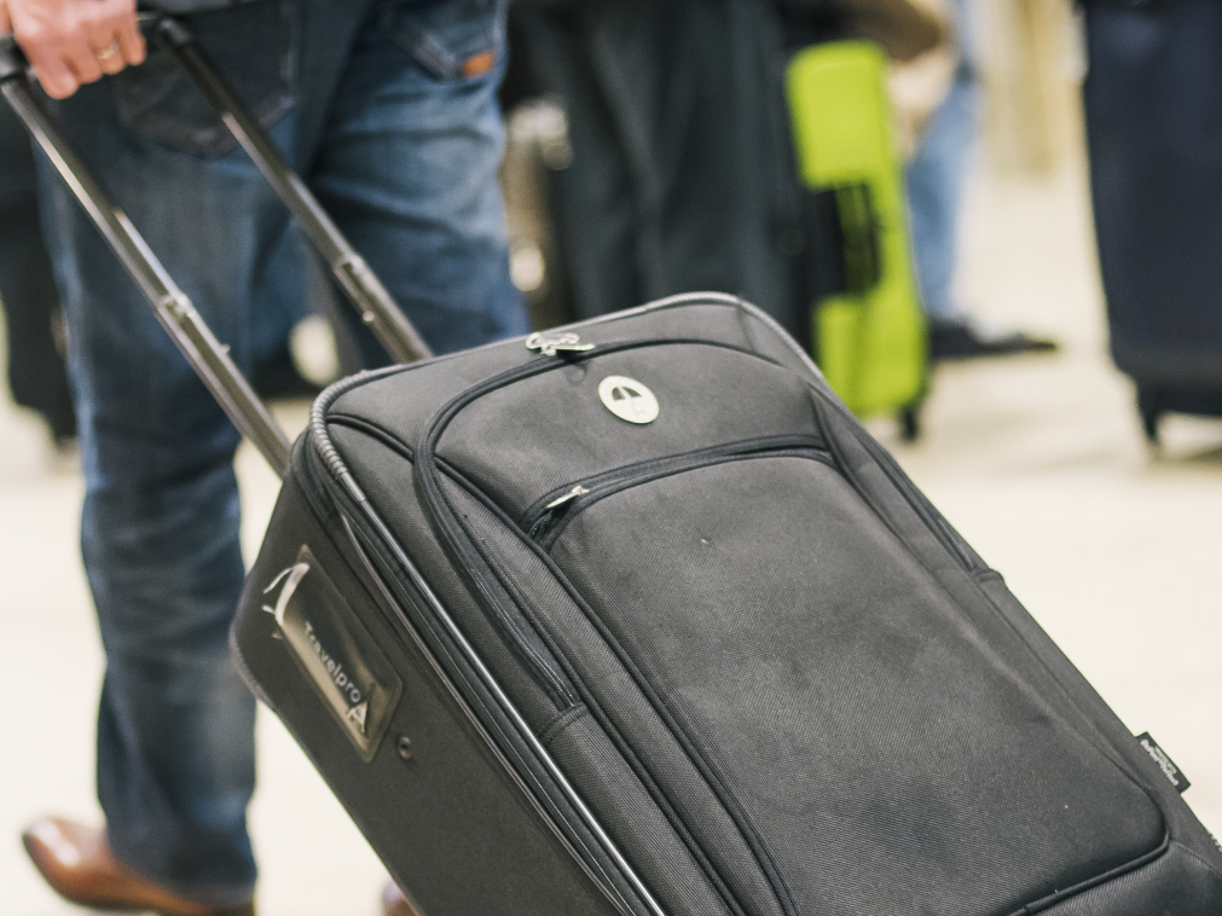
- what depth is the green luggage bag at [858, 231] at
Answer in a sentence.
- The green luggage bag at [858, 231] is at a depth of 393.6 cm.
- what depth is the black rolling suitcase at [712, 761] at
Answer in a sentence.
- The black rolling suitcase at [712, 761] is at a depth of 181.3 cm.
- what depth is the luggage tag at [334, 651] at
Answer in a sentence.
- The luggage tag at [334, 651] is at a depth of 195.5 cm.
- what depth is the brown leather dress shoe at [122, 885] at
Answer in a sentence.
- The brown leather dress shoe at [122, 885] is at a depth of 252.3 cm.
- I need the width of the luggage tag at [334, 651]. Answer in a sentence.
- The true width of the luggage tag at [334, 651] is 5.3 cm.
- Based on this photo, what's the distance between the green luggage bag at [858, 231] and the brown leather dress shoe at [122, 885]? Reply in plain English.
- Straight-line distance, the green luggage bag at [858, 231] to the brown leather dress shoe at [122, 885]: 185.4 cm.
